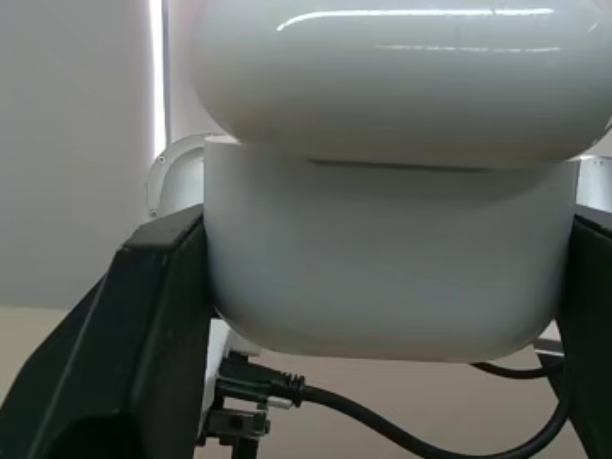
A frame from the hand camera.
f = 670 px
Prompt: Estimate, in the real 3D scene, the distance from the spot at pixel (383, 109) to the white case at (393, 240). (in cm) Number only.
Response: 2

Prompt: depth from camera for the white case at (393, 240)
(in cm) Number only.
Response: 9

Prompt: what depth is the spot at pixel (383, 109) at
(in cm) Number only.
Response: 7

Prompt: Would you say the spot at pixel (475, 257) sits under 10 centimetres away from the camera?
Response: yes

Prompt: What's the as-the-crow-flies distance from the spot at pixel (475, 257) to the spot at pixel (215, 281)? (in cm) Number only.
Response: 3

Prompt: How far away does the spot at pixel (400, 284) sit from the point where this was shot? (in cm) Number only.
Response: 9

